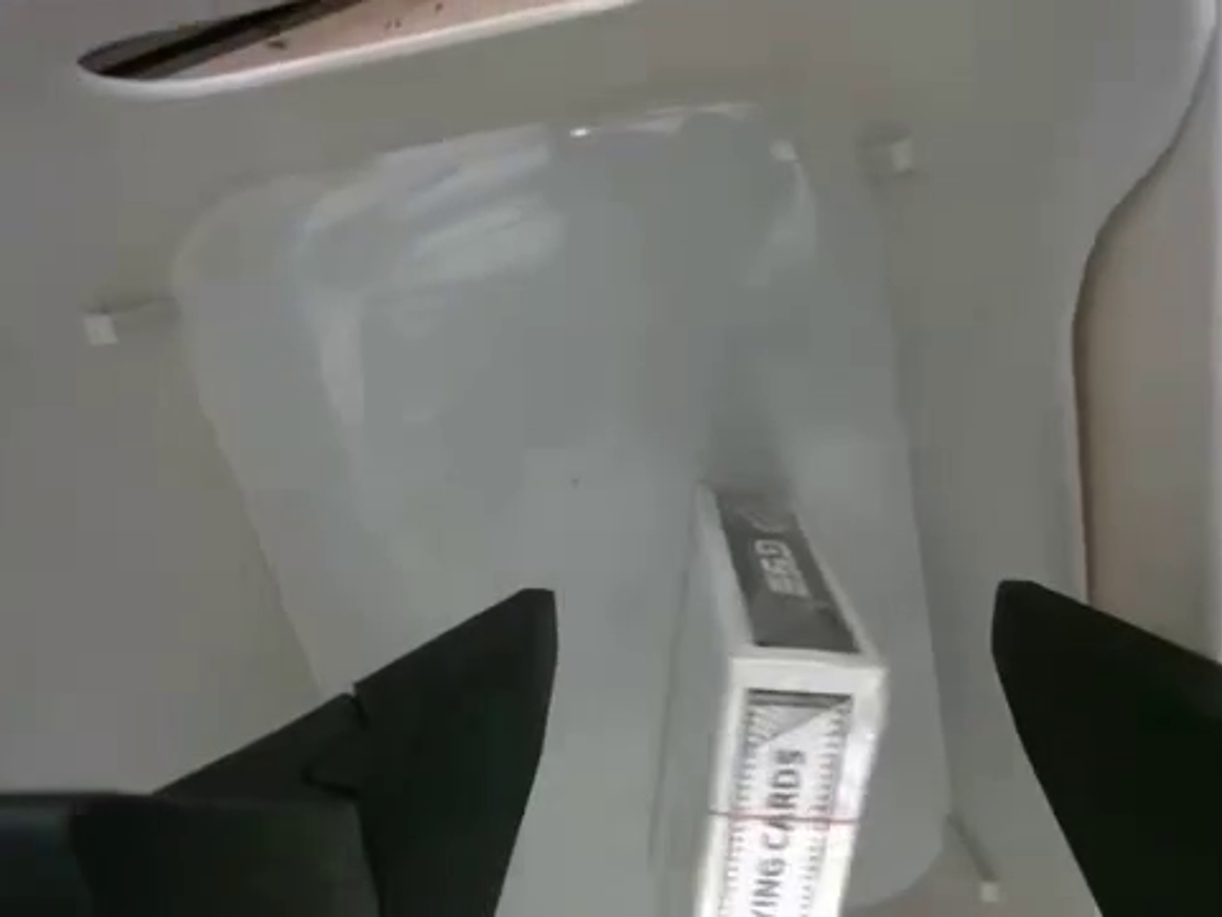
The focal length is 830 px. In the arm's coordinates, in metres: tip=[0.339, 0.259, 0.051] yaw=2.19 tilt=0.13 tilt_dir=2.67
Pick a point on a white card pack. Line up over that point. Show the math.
White card pack: at (782, 714)
Going straight down, the gripper lands at: (770, 610)
Gap right in the picture ≈ -0.003 m
Gap up in the picture ≈ 0.000 m
Picture right, in the arm's axes = (cos(yaw), sin(yaw)) = (cos(2.19), sin(2.19)) = (-0.580, 0.814)
Picture up, in the arm's axes = (-sin(yaw), cos(yaw)) = (-0.814, -0.580)
Move = gap right × picture right + gap up × picture up = -0.003 × (-0.580, 0.814) + 0.000 × (-0.814, -0.580) = (0.002, -0.002) m
Target = tip + move = (0.339, 0.259) + (0.002, -0.002) = (0.341, 0.257) m
Distance to move = √(0.002² + (-0.002)²) = 0.003 m
Lined up before moving (within 0.02 m)? 0.003 < 0.02, so yes
